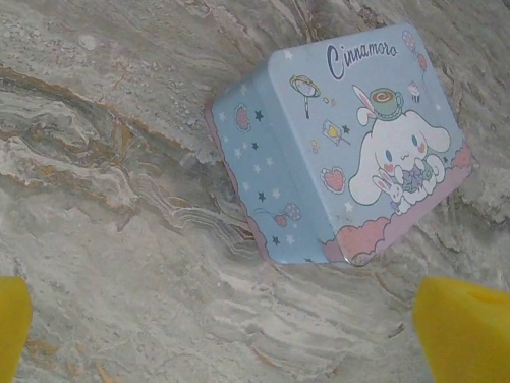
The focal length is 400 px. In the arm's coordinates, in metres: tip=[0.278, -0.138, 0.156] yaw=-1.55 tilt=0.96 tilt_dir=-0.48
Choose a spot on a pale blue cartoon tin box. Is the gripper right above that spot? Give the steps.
Pale blue cartoon tin box: pixel (343, 159)
Where the gripper would land: (61, 293)
Gap right in the picture ≈ 0.133 m
Gap up in the picture ≈ 0.074 m
Picture right, in the arm's axes = (cos(yaw), sin(yaw)) = (cos(-1.55), sin(-1.55)) = (0.021, -1.000)
Picture up, in the arm's axes = (-sin(yaw), cos(yaw)) = (1.000, 0.021)
Move = gap right * picture right + gap up * picture up = 0.133 * (0.021, -1.000) + 0.074 * (1.000, 0.021) = (0.077, -0.131) m
Target = tip + move = (0.278, -0.138) + (0.077, -0.131) = (0.355, -0.269) m
Length of the move = sqrt(0.077^2 + (-0.131)^2) = 0.152 m
Lined up (within 0.02 m)? 0.152 >= 0.02, so no
